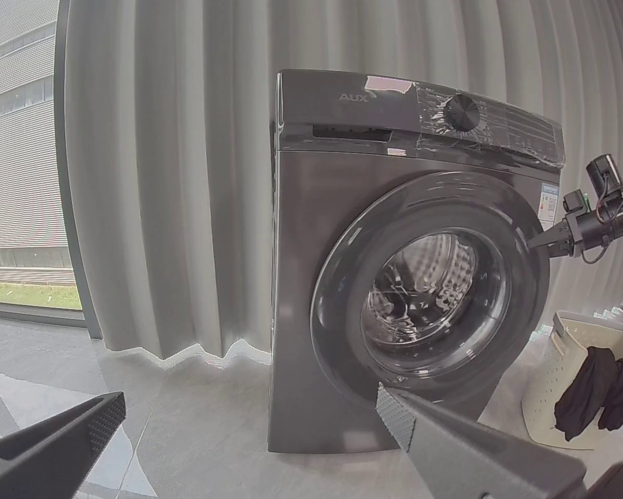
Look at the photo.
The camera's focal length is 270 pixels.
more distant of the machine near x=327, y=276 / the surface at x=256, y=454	The surface at x=256, y=454
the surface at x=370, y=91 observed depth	0.382 m
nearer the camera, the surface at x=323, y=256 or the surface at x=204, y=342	The surface at x=323, y=256
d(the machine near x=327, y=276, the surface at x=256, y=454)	0.545 m
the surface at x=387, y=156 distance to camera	0.411 m
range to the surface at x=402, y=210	0.410 m
